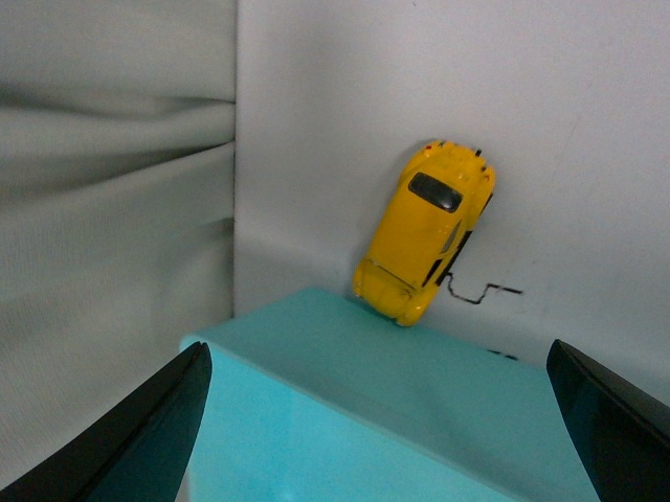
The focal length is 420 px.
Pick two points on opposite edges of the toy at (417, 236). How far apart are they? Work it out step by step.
Actual size ≈ 10.4 cm
Opposite edges: (377, 309), (467, 148)
Size in the image = √((467 − 377)² + (309 − 148)²) = 184 px
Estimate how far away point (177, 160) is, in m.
0.25
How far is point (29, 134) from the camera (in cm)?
17.6
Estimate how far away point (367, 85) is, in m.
0.24
